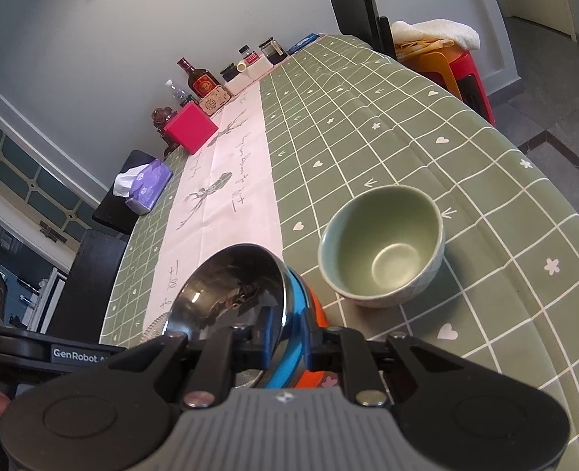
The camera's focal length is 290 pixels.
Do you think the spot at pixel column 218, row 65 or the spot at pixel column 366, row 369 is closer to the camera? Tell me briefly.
It looks like the spot at pixel column 366, row 369 is nearer.

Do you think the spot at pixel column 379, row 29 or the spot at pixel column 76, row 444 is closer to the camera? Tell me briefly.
It looks like the spot at pixel column 76, row 444 is nearer.

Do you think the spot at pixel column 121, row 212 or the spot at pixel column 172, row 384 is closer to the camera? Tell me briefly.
It looks like the spot at pixel column 172, row 384 is nearer.

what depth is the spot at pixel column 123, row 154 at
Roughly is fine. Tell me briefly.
120 centimetres or so.

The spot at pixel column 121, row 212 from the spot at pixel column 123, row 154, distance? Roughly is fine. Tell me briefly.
Just about 54 centimetres.

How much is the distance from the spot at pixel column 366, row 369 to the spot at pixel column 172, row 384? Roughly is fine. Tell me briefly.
That's roughly 5 centimetres.

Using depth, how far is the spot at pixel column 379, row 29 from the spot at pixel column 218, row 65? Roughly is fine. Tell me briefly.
Close to 71 centimetres.

